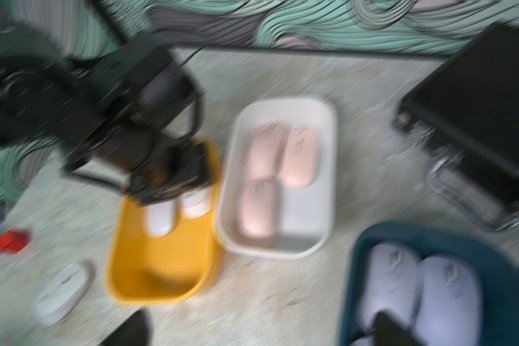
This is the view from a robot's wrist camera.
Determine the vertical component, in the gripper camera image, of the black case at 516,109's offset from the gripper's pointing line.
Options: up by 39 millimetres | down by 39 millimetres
up by 39 millimetres
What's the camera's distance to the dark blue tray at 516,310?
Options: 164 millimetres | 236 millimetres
236 millimetres
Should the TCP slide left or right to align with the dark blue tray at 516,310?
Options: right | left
right
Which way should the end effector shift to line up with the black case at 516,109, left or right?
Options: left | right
right
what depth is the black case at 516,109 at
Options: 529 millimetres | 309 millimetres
309 millimetres
